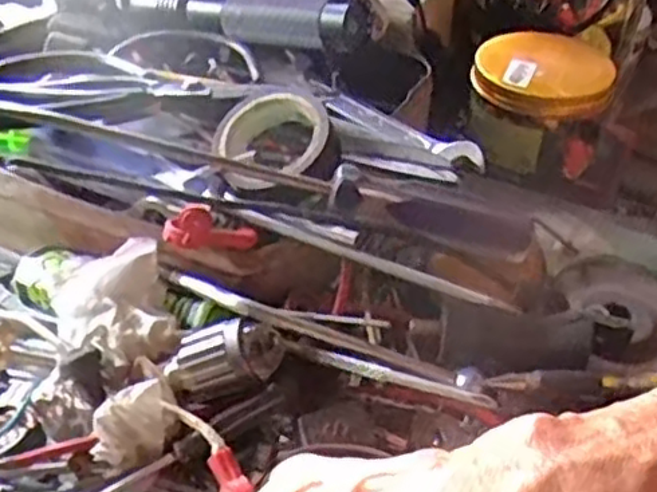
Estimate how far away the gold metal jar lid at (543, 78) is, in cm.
47.5
